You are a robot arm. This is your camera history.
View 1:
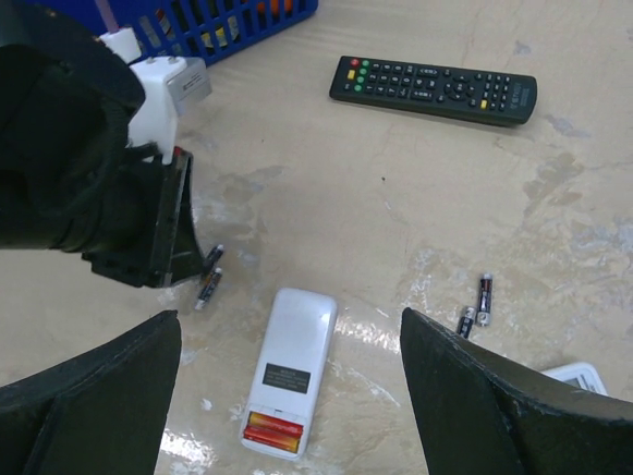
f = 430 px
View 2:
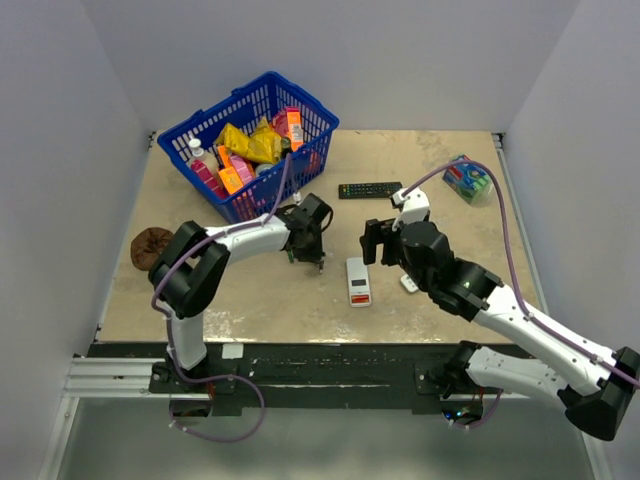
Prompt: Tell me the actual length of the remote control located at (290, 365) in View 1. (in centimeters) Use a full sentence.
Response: In the real world, the longest dimension of the remote control located at (290, 365) in View 1 is about 13.3 cm.

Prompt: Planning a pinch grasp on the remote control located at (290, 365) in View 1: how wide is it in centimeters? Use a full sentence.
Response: The remote control located at (290, 365) in View 1 measures 5.2 cm across.

